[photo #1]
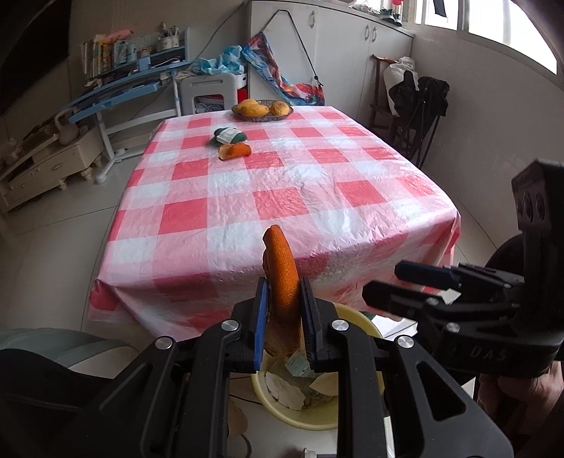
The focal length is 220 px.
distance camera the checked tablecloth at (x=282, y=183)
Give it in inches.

11.2 inches

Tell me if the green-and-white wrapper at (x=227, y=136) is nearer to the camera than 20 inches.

yes

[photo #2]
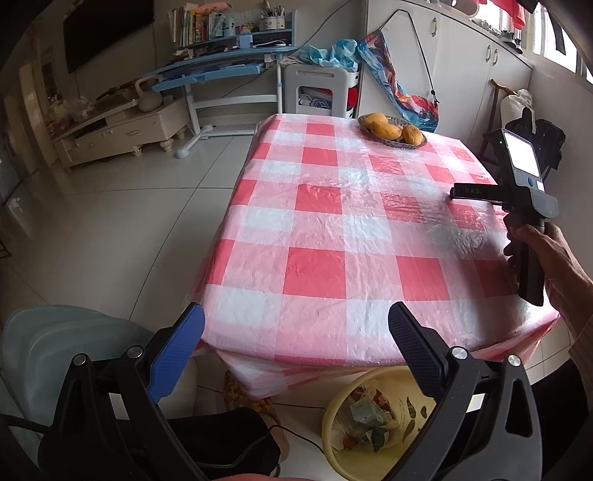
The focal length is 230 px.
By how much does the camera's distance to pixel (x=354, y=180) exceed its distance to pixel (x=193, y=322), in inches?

8.5 inches

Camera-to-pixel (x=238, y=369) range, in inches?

8.1 inches

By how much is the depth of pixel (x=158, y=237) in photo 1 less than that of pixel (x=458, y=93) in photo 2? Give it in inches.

26.6 inches

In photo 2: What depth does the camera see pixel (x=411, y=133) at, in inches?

15.2 inches

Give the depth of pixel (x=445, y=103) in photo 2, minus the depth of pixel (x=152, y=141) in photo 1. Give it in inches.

23.0 inches

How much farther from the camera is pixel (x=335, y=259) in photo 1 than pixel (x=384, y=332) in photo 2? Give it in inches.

1.8 inches

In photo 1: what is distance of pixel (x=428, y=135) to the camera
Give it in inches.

43.5 inches

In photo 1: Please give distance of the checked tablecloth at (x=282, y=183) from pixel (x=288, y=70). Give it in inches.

47.5 inches

